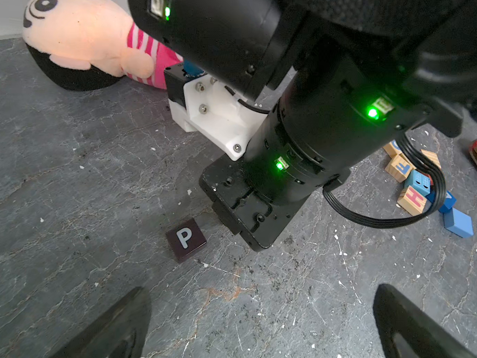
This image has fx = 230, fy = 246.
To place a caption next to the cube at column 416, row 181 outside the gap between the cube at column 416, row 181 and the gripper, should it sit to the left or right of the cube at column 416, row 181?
Right.

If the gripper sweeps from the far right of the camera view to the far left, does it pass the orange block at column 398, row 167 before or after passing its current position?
Before.

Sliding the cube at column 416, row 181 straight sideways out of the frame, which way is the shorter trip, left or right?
Right.

